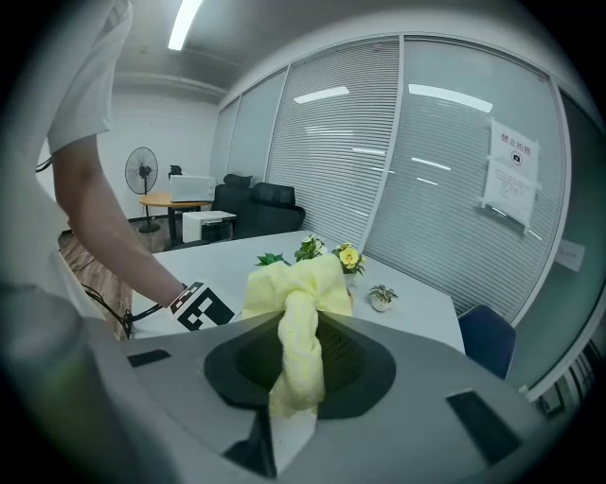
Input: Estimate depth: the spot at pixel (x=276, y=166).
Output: Around 49.7 inches.
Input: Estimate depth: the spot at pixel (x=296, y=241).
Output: Around 32.1 inches.
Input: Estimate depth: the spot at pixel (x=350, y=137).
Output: Around 30.7 inches.
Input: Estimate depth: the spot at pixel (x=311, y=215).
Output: Around 42.3 inches.
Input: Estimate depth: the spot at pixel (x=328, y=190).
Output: Around 37.7 inches.
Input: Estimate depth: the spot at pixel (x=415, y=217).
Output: Around 25.2 inches.
